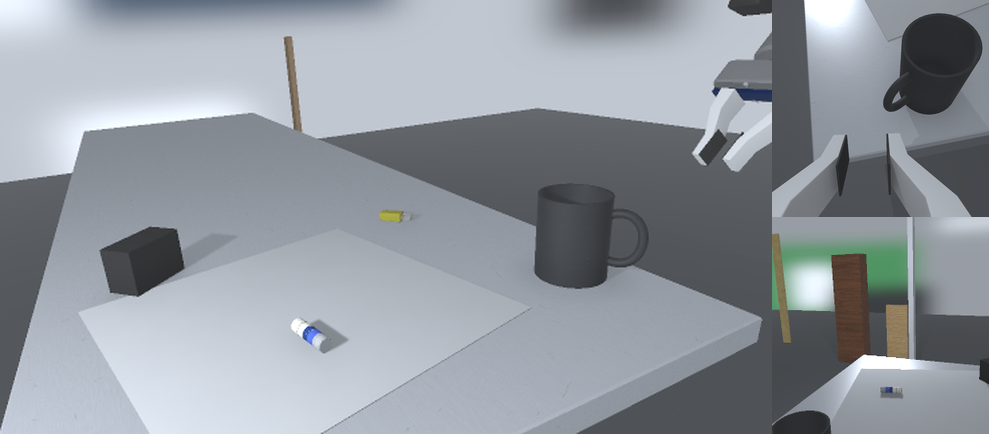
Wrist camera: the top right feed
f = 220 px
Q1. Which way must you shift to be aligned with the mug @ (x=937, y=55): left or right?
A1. right

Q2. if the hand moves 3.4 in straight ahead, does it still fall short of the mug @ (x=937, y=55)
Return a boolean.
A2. true

